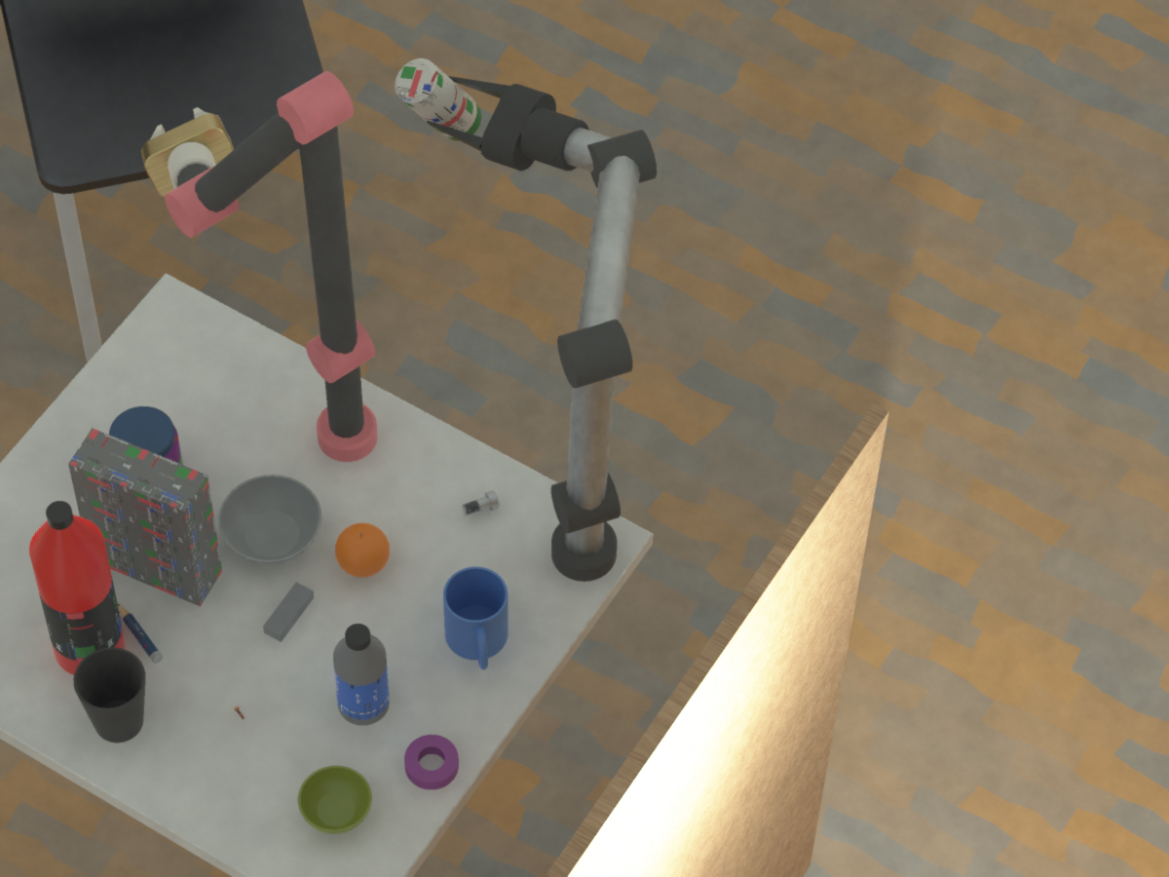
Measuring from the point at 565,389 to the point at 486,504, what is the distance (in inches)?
37.12

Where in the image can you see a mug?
(475,614)

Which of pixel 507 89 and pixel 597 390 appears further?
pixel 507 89

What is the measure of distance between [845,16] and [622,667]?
1320 millimetres

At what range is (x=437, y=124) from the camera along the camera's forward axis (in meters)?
4.000

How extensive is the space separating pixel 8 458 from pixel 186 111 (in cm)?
78.3

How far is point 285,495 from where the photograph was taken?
4009 millimetres

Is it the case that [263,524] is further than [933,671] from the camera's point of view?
No

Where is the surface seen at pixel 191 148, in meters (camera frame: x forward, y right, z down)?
(3.774, -0.467, -0.345)

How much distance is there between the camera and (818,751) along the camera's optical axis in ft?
13.557

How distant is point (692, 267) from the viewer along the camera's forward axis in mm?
5068

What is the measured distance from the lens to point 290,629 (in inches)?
154.49

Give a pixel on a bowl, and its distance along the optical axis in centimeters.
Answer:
[270, 518], 400.8 centimeters

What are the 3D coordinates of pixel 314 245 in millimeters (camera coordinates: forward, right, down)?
(3719, -317, -227)

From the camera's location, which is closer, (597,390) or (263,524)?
(597,390)

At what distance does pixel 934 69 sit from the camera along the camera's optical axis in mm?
5303

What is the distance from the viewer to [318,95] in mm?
3513

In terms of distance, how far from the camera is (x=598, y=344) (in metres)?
3.572

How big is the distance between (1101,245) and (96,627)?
2.002 meters
